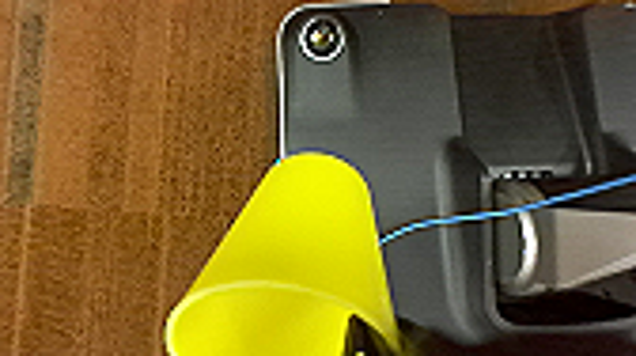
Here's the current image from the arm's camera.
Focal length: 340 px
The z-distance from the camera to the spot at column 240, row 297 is 4.9 inches.
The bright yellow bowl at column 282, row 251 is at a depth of 4.3 inches.
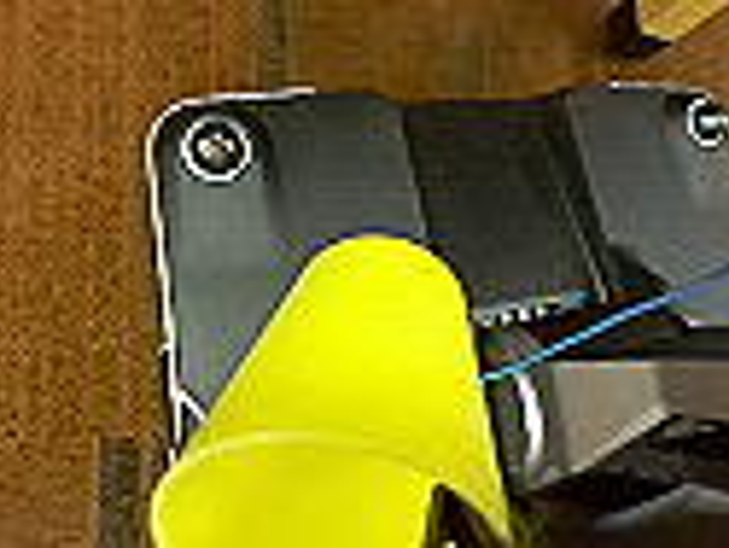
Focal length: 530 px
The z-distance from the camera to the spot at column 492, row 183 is 21.4 inches.
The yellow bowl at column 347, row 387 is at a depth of 4.7 inches.
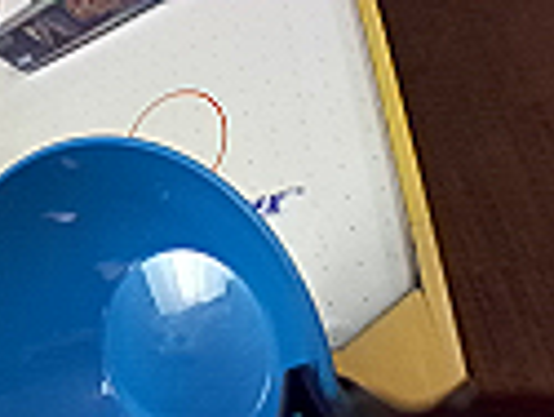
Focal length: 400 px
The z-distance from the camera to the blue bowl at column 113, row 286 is 8.2 inches.
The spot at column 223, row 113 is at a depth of 14.4 inches.
